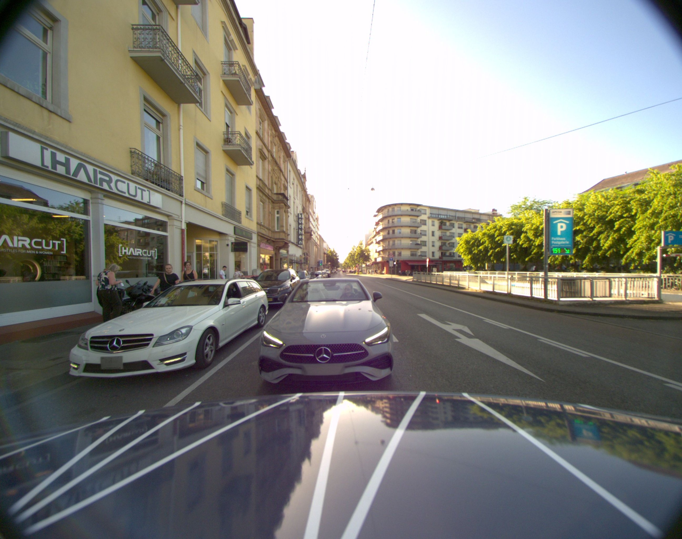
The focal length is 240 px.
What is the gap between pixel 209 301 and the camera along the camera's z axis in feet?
21.1

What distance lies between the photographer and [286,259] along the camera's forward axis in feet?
98.4

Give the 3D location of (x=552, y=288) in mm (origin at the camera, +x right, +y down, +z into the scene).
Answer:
(8544, 660, 9712)

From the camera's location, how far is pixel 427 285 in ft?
71.4

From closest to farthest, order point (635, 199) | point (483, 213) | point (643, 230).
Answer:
point (643, 230), point (635, 199), point (483, 213)

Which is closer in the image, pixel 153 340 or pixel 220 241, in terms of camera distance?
pixel 153 340

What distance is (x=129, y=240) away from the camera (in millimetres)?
11142

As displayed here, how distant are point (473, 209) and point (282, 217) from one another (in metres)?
73.1

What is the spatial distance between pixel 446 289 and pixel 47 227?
2145 centimetres

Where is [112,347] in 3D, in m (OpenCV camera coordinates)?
(-3.10, 1.01, 3.23)

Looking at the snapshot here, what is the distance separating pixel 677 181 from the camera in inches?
518

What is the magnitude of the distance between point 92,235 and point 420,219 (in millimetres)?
64021

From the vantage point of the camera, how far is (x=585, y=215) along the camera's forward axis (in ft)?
62.0

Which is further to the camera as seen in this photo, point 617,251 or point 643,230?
point 617,251

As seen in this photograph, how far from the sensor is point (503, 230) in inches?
1101

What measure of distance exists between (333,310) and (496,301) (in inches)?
435

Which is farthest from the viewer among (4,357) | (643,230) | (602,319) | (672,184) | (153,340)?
(643,230)

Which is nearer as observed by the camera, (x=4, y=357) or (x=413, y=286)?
(x=4, y=357)

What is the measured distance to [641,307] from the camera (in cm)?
915

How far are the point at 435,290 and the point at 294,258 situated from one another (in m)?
21.7

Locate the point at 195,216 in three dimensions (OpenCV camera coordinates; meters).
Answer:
(-6.78, -2.57, 11.09)

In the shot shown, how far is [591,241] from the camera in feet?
61.9

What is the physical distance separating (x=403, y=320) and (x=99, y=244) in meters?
9.06
